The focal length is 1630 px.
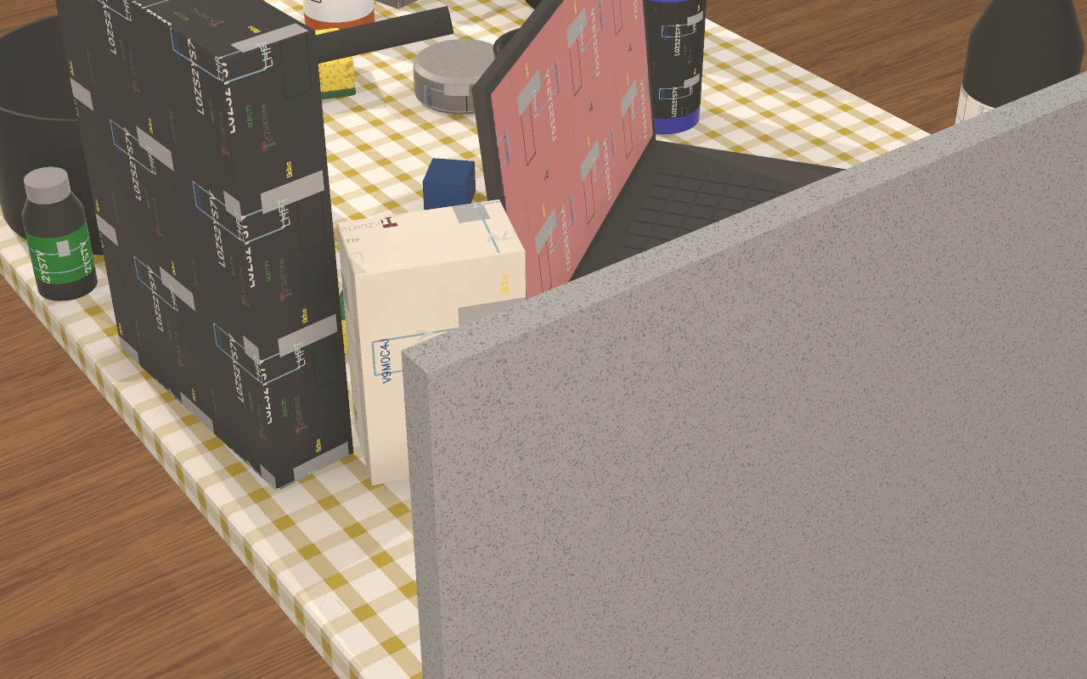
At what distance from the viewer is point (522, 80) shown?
103.7cm

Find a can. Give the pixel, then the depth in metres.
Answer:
(451, 74), 1.401 metres

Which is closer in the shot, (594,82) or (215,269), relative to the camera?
(215,269)

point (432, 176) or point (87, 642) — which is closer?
point (432, 176)

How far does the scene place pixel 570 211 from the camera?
3.784 feet

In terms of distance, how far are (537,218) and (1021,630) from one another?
1.437 ft

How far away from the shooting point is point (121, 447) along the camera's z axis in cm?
218.2

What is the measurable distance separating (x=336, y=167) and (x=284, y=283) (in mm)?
419

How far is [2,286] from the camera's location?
250.1cm

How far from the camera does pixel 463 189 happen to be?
4.148 ft

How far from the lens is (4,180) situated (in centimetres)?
122.7

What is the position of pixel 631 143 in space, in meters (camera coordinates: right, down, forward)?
(0.069, -0.154, 1.285)

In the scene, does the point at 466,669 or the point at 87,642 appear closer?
the point at 466,669

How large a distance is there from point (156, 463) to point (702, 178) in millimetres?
1107

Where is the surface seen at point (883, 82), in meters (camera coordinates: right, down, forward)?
(0.636, -0.481, 3.055)

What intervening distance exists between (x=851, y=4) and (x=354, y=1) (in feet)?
6.626

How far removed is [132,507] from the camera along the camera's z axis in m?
2.085

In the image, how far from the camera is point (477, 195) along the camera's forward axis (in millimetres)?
1303

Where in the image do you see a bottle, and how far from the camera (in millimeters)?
[57,236], 1151 millimeters
